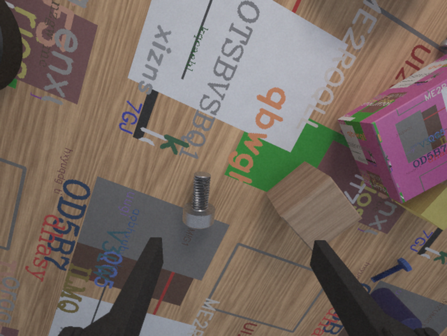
camera depth of the block located at column 312, row 205 (inches):
6.7
the bolt located at column 199, row 205 depth from viewpoint (inches):
7.6
lens-to-box located at column 402, row 134 distance (inches):
6.4
the cube located at column 429, row 206 depth estimate (inches):
7.7
true distance the box located at column 402, row 134 to pixel column 229, row 28 (inches):
6.3
